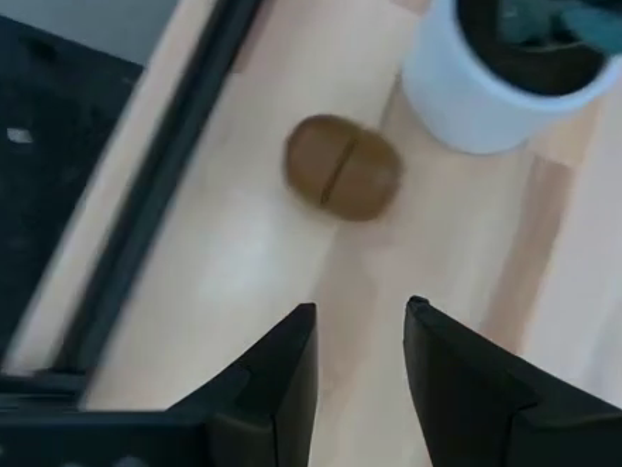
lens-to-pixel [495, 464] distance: 6.1 centimeters
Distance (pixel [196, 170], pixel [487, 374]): 22.8 centimeters
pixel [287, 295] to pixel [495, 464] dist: 20.5 centimeters
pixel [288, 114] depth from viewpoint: 27.7 centimeters
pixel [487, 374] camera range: 6.7 centimeters
